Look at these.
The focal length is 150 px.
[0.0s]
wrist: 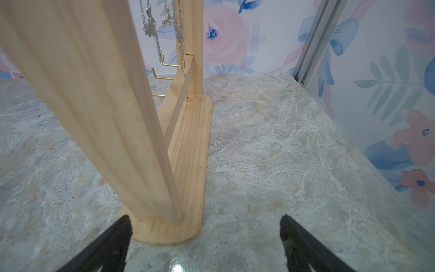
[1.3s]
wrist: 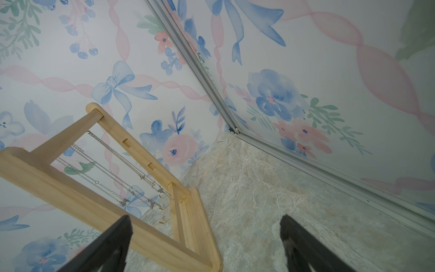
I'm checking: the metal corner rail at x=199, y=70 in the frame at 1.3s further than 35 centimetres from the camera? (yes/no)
yes
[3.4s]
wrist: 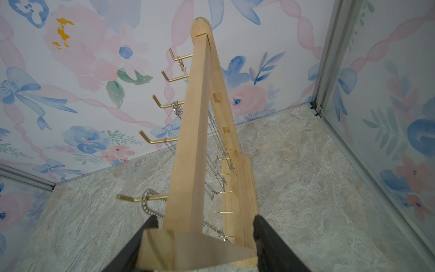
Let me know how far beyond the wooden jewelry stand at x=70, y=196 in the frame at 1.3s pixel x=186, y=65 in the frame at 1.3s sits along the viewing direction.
The gap is 37.4 centimetres.
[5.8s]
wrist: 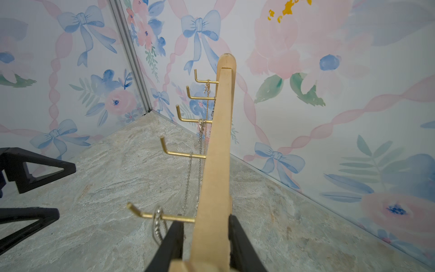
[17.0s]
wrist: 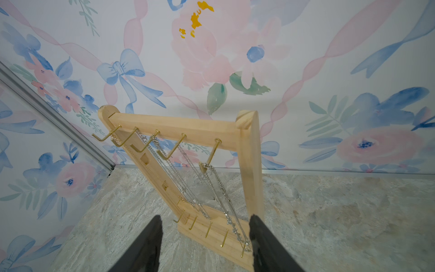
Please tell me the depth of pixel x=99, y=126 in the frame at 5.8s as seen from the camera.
Around 71.7 centimetres.
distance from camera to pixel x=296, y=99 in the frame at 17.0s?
Around 32.8 centimetres.
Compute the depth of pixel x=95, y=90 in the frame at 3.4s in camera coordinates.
Roughly 42.4 centimetres.
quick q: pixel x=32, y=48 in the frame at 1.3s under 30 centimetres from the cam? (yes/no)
no
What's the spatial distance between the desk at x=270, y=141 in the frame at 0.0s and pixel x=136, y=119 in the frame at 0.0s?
Roughly 22.9 centimetres.
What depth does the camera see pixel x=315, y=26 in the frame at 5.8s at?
It's 27.4 centimetres away.
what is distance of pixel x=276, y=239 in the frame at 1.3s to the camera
Roughly 29.3 centimetres from the viewpoint.
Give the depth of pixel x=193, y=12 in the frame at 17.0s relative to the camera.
Roughly 26.6 centimetres from the viewpoint.
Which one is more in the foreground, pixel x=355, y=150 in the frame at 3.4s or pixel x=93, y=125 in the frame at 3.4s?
Pretty sure it's pixel x=355, y=150 in the frame at 3.4s.
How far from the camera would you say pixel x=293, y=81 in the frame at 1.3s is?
Around 24.3 centimetres.
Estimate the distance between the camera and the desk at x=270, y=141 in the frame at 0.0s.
It's roughly 25.4 centimetres from the lens.
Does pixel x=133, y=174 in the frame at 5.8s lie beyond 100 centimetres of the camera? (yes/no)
no
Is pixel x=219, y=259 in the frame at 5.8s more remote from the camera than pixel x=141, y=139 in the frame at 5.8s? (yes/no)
no
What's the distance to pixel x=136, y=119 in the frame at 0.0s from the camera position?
About 7.1 centimetres.
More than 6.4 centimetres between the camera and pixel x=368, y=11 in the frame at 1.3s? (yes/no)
yes
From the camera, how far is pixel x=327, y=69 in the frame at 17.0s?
Somewhere near 27.7 centimetres.
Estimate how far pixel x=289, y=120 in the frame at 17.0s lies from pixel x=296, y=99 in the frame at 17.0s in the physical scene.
Roughly 5.4 centimetres in a straight line.
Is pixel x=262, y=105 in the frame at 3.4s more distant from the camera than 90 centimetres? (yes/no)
no
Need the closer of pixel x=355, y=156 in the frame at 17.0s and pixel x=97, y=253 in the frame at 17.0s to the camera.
The closer one is pixel x=355, y=156 in the frame at 17.0s.
